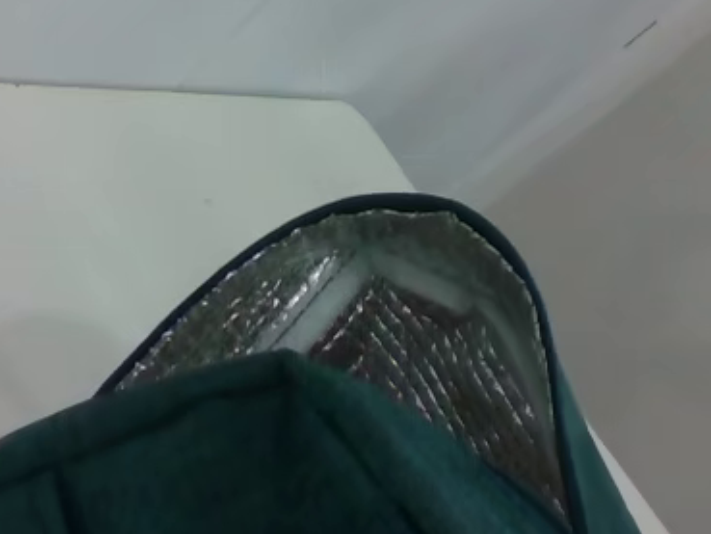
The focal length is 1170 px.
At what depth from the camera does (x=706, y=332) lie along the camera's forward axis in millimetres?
1561

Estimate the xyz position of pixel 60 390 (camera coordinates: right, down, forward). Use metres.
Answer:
(-0.112, 0.047, 0.440)

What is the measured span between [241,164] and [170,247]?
12.1cm

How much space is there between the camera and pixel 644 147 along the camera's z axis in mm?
1530

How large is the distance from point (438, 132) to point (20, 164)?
632 mm

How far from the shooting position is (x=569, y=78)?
4.002ft

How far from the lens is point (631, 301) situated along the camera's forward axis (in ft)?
5.192

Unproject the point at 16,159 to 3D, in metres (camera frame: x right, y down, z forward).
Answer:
(-0.148, -0.047, 0.506)

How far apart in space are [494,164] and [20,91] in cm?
90.7

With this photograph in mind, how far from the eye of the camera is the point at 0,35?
491 millimetres

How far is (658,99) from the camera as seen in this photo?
151.1cm

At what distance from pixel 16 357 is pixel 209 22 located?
0.239 meters

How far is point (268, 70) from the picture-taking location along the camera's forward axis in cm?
70.9

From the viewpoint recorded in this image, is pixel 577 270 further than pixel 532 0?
Yes

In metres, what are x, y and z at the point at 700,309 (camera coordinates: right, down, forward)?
(0.441, 0.055, 1.557)

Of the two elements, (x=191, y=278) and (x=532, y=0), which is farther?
(x=532, y=0)

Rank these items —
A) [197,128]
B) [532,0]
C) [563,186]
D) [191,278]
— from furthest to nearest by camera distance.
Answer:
[563,186], [532,0], [197,128], [191,278]

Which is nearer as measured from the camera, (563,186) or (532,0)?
(532,0)

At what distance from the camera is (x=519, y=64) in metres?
1.050

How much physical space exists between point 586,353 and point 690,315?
143mm

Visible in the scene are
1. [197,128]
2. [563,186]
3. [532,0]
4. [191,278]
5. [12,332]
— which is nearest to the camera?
[12,332]

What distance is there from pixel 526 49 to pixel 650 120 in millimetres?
546

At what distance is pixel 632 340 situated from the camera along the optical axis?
5.228 ft
